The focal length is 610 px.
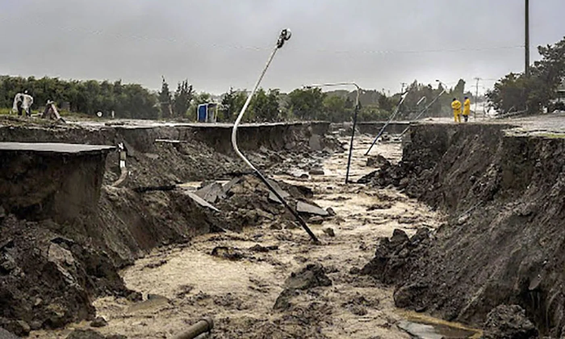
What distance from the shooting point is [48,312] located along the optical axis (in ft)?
23.2

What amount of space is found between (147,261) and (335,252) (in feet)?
12.1

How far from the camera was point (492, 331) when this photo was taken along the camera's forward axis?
605 cm

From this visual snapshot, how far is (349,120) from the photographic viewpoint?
77312 millimetres

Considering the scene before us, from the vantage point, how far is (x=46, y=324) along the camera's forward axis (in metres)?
6.96

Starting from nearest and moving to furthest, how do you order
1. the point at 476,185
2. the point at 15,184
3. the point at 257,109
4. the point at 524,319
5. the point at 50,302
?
1. the point at 524,319
2. the point at 50,302
3. the point at 15,184
4. the point at 476,185
5. the point at 257,109

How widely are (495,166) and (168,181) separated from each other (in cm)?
847

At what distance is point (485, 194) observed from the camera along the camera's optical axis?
1171 cm

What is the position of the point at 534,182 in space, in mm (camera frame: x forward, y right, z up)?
(8680, 3604, -188)

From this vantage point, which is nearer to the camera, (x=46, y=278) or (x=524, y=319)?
(x=524, y=319)

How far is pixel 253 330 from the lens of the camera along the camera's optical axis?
24.2 ft

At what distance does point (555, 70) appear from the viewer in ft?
116

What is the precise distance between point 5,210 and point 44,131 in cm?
604

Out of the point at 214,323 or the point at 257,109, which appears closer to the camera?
the point at 214,323

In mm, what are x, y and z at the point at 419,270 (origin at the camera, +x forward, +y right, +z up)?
(8867, 2008, -1483)

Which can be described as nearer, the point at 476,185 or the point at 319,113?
the point at 476,185

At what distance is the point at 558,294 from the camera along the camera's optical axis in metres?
6.11

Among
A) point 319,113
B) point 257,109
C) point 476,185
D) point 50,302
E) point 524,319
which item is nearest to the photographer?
point 524,319

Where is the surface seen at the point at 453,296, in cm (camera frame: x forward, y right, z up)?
(780, 219, -163)

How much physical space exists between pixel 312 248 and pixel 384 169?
12620mm

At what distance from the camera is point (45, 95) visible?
39.4 metres

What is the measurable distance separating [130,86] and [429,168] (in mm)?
37679

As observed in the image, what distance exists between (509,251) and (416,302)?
1.43 m
